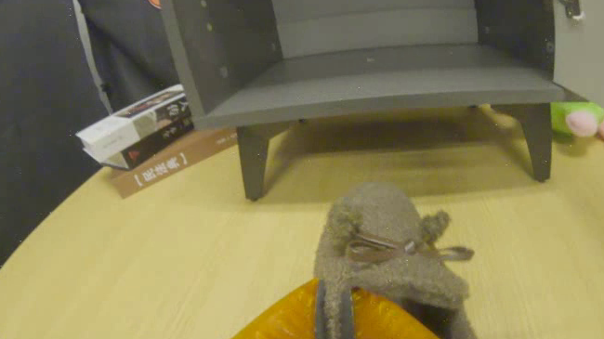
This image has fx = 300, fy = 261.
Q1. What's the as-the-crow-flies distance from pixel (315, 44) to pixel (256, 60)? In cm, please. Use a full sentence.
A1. In the real scene, pixel (315, 44) and pixel (256, 60) are separated by 14.4 centimeters, point to point.

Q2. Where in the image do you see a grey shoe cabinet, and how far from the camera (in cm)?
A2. (374, 90), 25.2 centimeters

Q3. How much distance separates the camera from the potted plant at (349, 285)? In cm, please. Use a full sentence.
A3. No potted plant in view, so I can't say.

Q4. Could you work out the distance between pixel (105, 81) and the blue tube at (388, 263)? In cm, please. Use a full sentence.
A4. This image doesn't seem to have a blue tube in it.

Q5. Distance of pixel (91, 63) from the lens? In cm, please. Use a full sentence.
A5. The distance between the lens and pixel (91, 63) is 75.1 centimeters.

